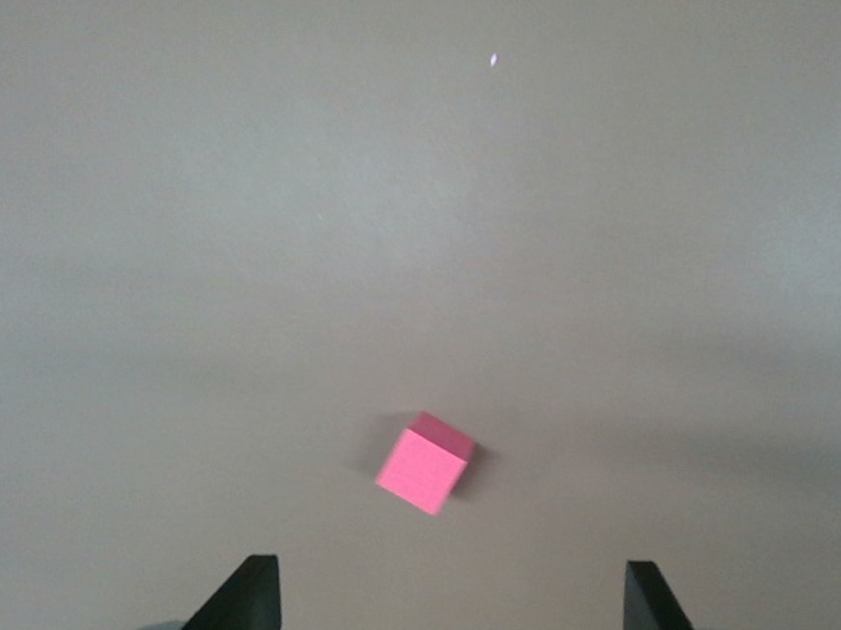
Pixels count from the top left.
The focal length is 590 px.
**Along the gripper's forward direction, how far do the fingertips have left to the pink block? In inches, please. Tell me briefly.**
The approach-axis offset between the TCP and the pink block is 13.6 inches.

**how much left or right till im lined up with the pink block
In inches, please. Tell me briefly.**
The off-center distance of the pink block from the gripper centerline is 1.7 inches left.

